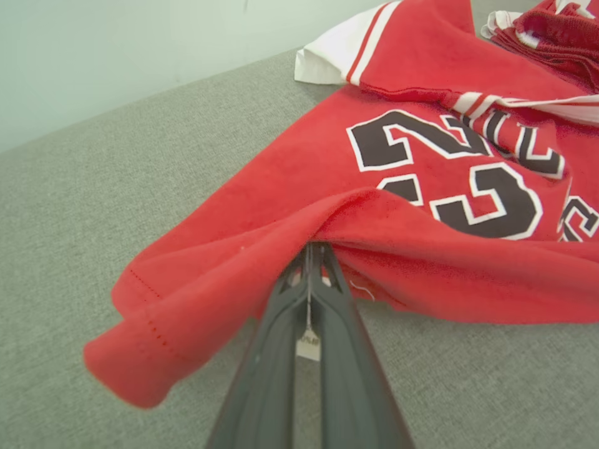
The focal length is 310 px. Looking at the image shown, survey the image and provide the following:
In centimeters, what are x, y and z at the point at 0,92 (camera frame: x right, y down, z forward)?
(-33.3, -14.7, 32.5)

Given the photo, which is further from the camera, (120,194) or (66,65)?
(66,65)

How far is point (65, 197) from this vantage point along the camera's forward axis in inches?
7.61

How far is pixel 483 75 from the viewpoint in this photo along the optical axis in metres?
0.178

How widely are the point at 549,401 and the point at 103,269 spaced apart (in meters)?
0.215

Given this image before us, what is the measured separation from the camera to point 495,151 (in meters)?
0.160

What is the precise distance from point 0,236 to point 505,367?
27.7 cm

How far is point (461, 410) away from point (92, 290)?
17.6 cm

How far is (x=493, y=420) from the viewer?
12.0cm

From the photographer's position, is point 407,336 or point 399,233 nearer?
point 399,233

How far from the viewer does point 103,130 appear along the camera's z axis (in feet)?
0.801

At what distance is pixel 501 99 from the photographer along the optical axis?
159 millimetres

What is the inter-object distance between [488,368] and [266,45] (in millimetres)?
463

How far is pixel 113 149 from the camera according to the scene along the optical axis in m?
0.221

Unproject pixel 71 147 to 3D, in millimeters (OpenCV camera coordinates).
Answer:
(-176, -60, 233)

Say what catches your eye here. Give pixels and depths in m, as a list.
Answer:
- jersey (294, 188): 0.159 m

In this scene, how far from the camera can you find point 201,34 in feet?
1.265
